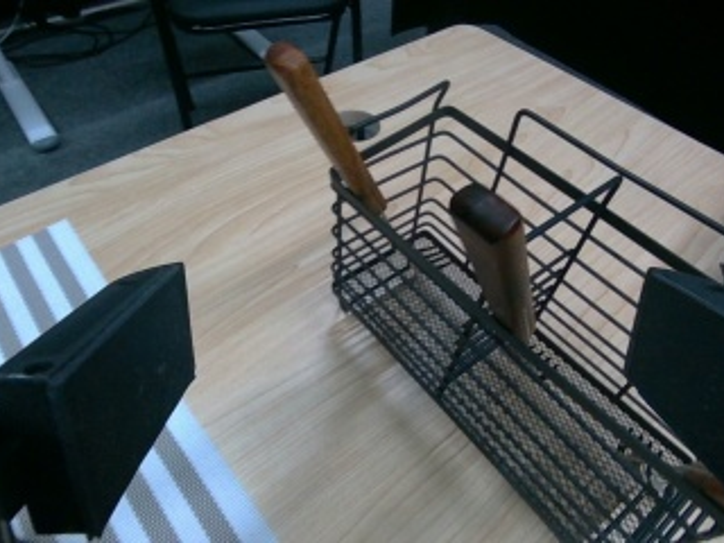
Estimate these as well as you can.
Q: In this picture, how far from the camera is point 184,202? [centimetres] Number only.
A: 38.7
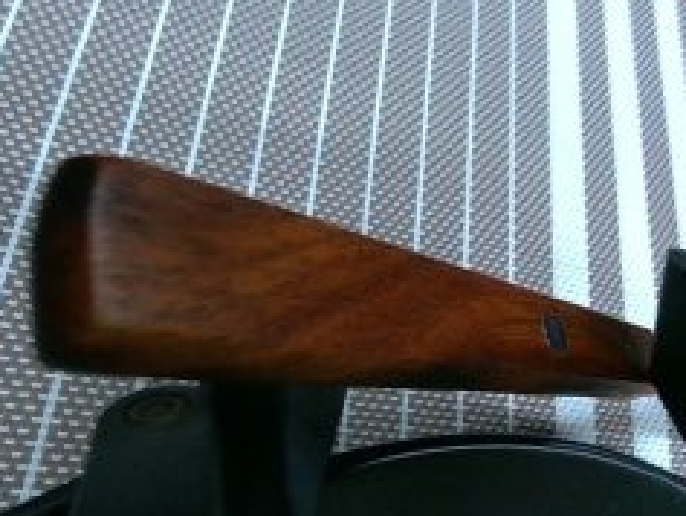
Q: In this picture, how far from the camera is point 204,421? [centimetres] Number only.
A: 6.7
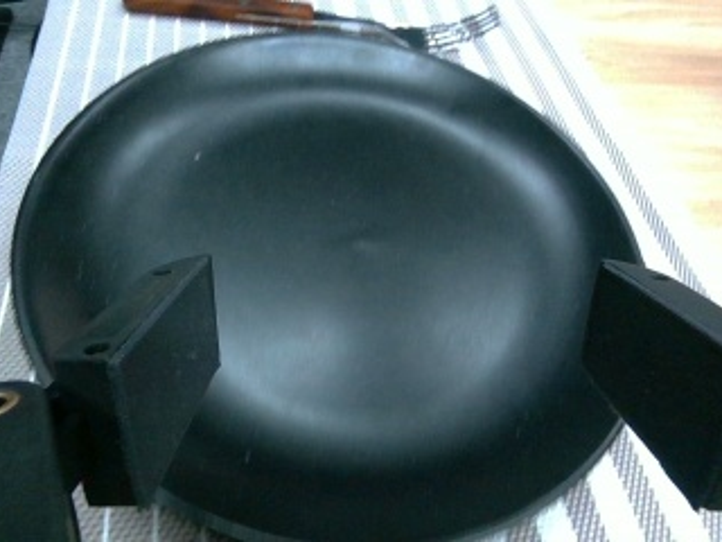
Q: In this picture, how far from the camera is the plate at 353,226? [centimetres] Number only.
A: 19.3
